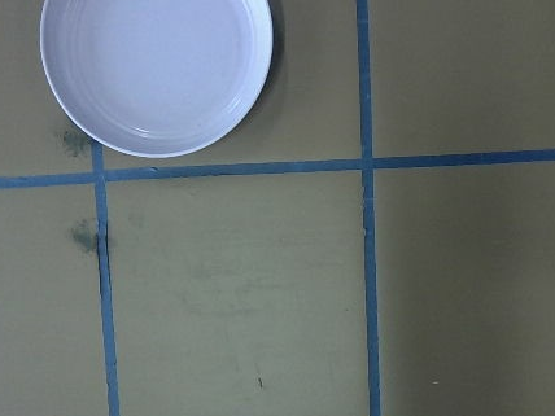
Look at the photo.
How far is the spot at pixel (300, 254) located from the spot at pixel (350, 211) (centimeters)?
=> about 5.9 centimeters
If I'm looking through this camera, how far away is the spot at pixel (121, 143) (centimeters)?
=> about 52.9 centimeters
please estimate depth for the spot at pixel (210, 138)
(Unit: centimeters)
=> about 51.9 centimeters
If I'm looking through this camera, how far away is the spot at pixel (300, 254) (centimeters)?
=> about 53.4 centimeters
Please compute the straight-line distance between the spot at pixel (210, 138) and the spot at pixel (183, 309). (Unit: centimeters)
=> about 15.8 centimeters
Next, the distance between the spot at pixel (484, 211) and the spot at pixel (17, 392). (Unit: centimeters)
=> about 46.1 centimeters
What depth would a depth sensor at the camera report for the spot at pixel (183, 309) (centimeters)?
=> about 55.1 centimeters
